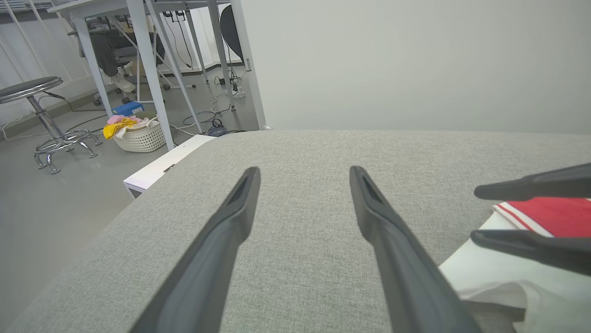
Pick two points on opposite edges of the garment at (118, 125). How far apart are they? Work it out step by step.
Actual span ≈ 16.5 cm
Edge pixels: (104, 134), (131, 118)
Apparent span = sqrt((131 - 104)^2 + (134 - 118)^2) = 31 px
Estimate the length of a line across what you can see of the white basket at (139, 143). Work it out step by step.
Actual span ≈ 13.3 cm
Edge pixels: (137, 128), (141, 152)
Apparent span = sqrt((141 - 137)^2 + (152 - 128)^2) = 24 px
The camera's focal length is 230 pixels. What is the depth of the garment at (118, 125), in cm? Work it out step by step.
Distance = focal length * actual span / apparent span = 230 * 16.5 / 31 = 122.4 cm
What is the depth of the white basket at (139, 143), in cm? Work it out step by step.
Distance = focal length * actual span / apparent span = 230 * 13.3 / 24 = 127.5 cm
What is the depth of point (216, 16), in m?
1.30
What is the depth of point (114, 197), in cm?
95.6
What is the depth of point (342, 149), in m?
0.35
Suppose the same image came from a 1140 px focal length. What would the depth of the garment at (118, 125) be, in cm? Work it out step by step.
Distance = focal length * actual span / apparent span = 1140 * 16.5 / 31 = 606.8 cm
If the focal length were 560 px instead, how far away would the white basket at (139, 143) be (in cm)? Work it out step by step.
Distance = focal length * actual span / apparent span = 560 * 13.3 / 24 = 310.3 cm
